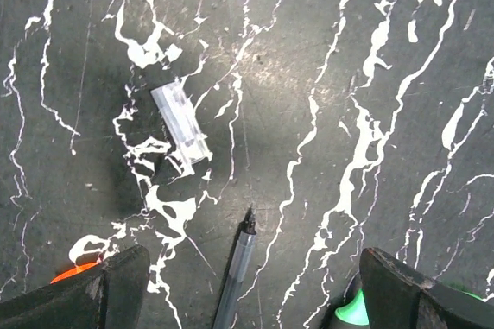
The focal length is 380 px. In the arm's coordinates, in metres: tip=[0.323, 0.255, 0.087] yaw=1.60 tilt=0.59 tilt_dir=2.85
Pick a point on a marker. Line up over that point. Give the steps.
Marker: pixel (248, 234)
Spot straight below the gripper: (232, 203)
Gap right in the image ≈ 0.008 m
Gap up in the image ≈ -0.017 m
Image right, in the arm's axes = (cos(yaw), sin(yaw)) = (cos(1.60), sin(1.60)) = (-0.029, 1.000)
Image up, in the arm's axes = (-sin(yaw), cos(yaw)) = (-1.000, -0.029)
Move = gap right × image right + gap up × image up = 0.008 × (-0.029, 1.000) + (-0.017) × (-1.000, -0.029) = (0.017, 0.008) m
Target = tip + move = (0.323, 0.255) + (0.017, 0.008) = (0.340, 0.263) m
Length of the move = √(0.017² + 0.008²) = 0.019 m
Lined up before the move (within 0.02 m)? 0.019 < 0.02, so yes
